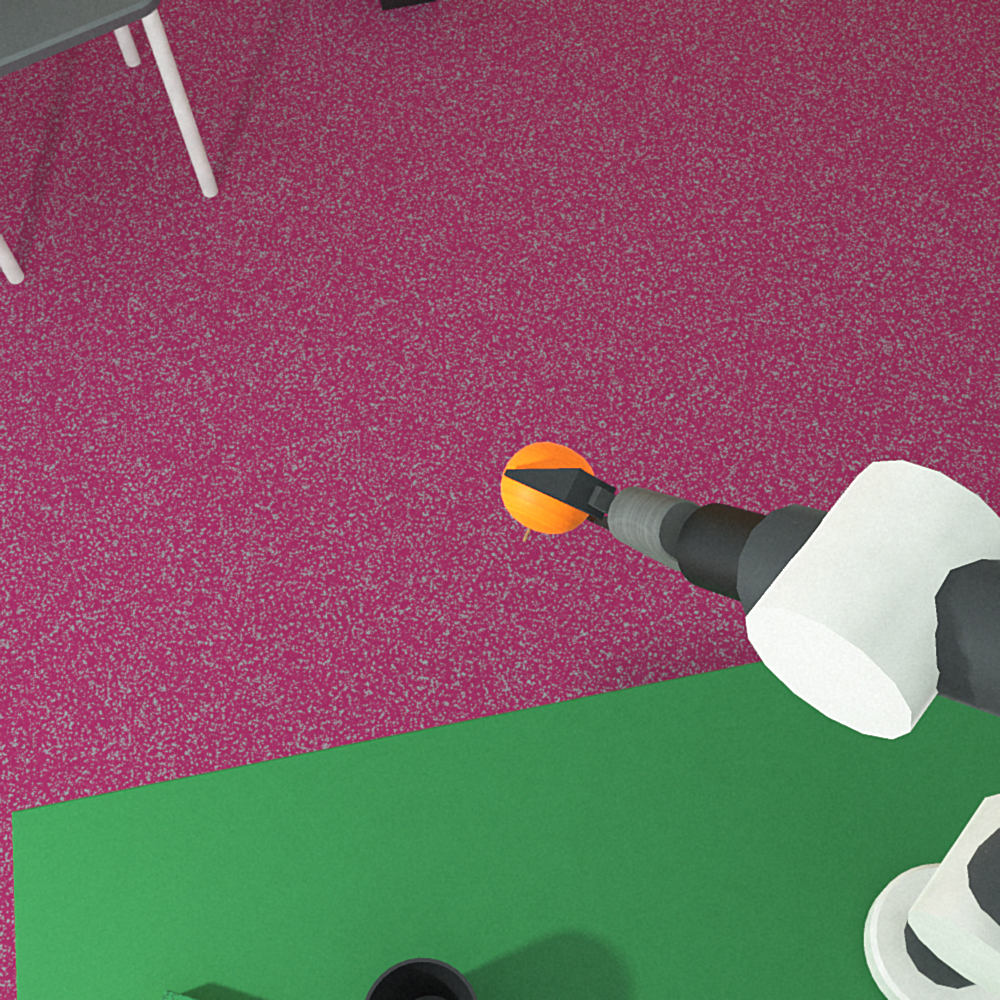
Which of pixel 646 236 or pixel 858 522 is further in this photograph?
pixel 646 236

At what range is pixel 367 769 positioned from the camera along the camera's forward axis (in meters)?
1.214

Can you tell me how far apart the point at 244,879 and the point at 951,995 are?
1.895 ft

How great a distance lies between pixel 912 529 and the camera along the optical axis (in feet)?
2.151

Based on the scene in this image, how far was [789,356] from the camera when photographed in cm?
232.8

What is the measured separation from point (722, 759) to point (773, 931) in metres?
0.148

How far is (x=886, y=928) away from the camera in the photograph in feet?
3.604

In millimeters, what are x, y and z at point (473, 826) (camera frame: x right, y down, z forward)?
(-23, 279, 1186)

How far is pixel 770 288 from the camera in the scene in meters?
2.395

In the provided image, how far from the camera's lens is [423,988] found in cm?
110.5

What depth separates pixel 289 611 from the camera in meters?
2.151

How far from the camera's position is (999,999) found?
3.511 feet

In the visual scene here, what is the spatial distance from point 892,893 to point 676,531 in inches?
18.92

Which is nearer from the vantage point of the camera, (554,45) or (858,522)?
(858,522)

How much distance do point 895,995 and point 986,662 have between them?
0.551 meters

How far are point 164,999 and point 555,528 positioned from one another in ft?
1.666

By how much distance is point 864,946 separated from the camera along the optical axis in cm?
112.2

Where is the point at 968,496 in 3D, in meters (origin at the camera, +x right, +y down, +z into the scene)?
(0.224, -0.002, 0.663)

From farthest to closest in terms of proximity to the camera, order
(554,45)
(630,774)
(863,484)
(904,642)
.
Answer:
(554,45) > (630,774) > (863,484) > (904,642)

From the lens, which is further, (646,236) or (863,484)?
(646,236)

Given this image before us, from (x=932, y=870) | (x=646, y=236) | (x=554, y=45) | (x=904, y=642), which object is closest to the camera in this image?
(x=904, y=642)

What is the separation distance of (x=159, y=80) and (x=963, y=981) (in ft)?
7.404

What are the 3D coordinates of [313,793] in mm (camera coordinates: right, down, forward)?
(-162, 255, 1206)
